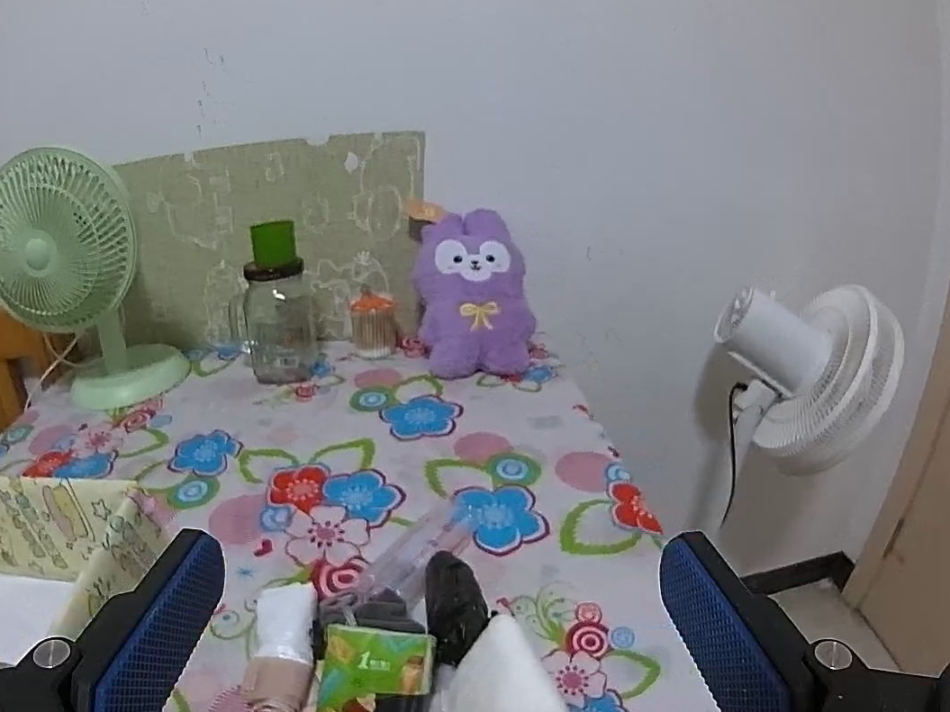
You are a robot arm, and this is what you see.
Prompt: Nudge the purple plush rabbit a little leftward in the picture: are the white floor fan and the purple plush rabbit then closer together or further apart?
Response: Further apart

Prompt: Counting pixel columns from the left edge, does the white floor fan sit in a higher-numbered column than the purple plush rabbit?
Response: Yes

